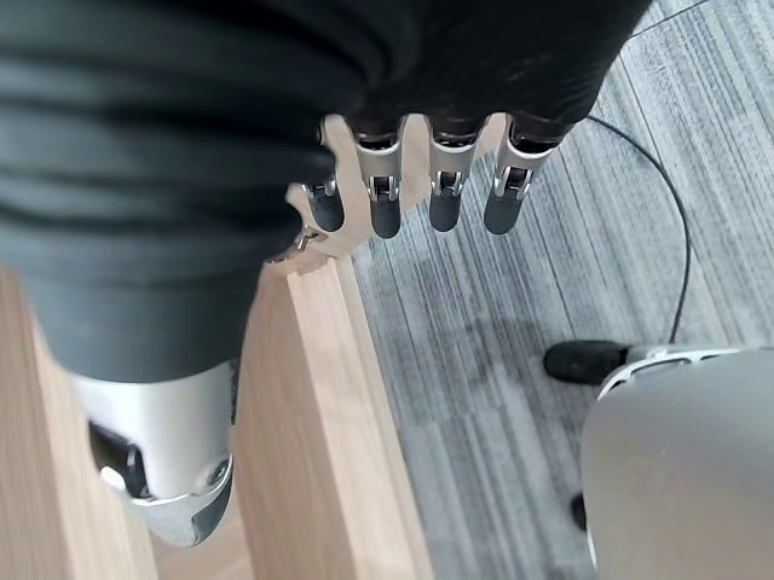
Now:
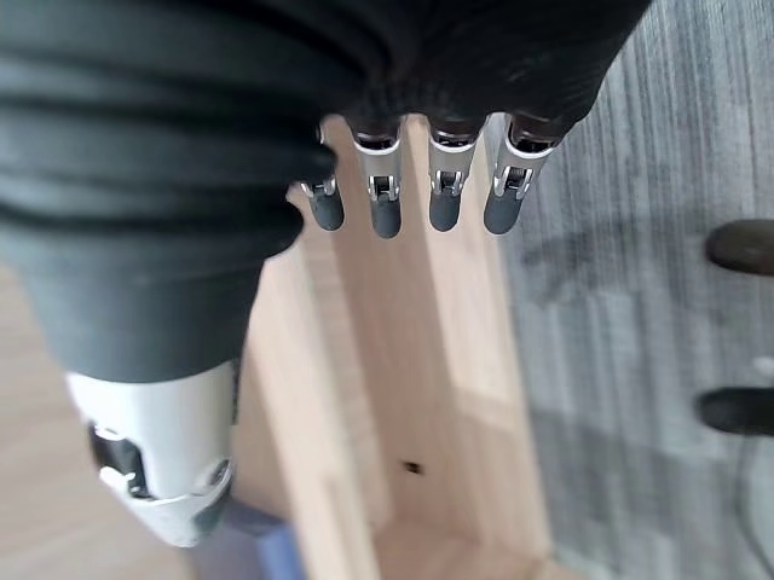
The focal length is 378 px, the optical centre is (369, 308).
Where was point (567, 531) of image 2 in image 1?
out of view
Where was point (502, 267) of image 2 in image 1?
[386, 389]
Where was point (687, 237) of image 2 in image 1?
[530, 356]
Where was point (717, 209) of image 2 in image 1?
[545, 334]
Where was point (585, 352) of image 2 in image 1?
[471, 469]
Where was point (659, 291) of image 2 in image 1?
[518, 404]
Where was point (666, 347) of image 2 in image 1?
[535, 457]
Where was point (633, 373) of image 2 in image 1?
[514, 487]
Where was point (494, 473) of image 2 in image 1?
out of view
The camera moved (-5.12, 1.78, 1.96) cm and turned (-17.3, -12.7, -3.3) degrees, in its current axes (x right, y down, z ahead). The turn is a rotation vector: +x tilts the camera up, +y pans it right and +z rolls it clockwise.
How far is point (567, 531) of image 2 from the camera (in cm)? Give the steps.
Match in image 1: out of view, so can't triangulate
Depth ≈ 71.7 cm
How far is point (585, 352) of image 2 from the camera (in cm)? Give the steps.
Match in image 1: (471, 469)
Lens distortion: small
Without the rotation = (471, 469) rotated by (17.3, 12.7, 3.3) degrees = (549, 361)
Parallax in x = 549 − 585 = -36 px
Pixels from centre = 549 − 369 = 180 px
Depth = (focal length × move right − pixels from centre × move ahead) ÷ parallax = (378 × (-5.12) − 180 × 1.96) ÷ (-36) = (-1935.36 − 352.8) ÷ (-36) = -2288.16 ÷ (-36) = 63.6 cm
